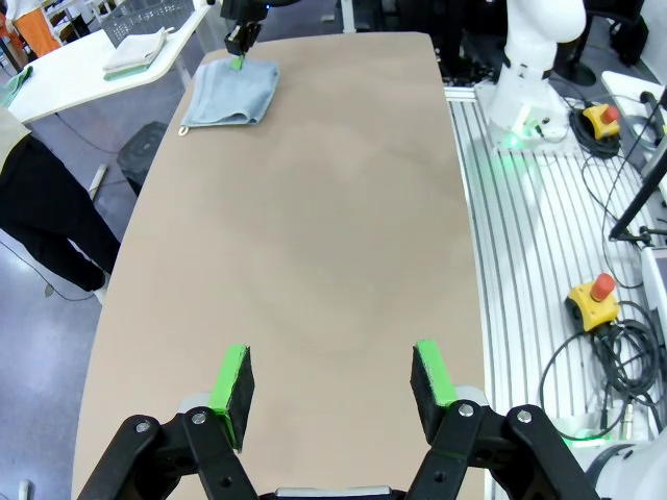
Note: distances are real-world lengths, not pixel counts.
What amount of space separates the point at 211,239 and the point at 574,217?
72.0 cm

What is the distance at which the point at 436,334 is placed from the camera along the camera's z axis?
18.85 inches

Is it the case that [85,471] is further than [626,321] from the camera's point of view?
No

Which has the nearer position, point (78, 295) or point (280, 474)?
point (280, 474)

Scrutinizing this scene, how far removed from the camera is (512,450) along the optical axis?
8.9cm

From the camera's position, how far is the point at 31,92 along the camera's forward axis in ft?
3.483

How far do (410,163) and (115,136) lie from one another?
91.24 inches

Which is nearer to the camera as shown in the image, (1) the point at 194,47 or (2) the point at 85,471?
(2) the point at 85,471

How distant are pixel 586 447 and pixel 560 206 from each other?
0.491 m

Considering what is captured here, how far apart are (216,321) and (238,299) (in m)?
0.045

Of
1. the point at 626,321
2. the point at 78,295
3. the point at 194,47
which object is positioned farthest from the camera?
the point at 194,47

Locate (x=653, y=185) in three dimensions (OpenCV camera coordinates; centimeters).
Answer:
(53.0, -11.9, 45.0)

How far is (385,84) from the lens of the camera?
0.726 metres

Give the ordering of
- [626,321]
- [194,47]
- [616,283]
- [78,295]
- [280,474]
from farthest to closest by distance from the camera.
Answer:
[194,47] → [78,295] → [616,283] → [626,321] → [280,474]

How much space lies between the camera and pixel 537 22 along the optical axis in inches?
20.50

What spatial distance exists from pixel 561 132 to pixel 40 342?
2337mm

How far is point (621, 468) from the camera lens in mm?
304

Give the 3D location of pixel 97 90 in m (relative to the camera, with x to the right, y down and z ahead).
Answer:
(-0.719, -0.517, 0.923)

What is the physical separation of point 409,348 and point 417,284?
0.300 feet

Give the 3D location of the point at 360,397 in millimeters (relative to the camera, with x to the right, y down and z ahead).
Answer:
(36, 175, 453)

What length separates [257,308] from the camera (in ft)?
1.728

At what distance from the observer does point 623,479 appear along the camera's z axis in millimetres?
286

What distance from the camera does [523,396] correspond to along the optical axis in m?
0.545
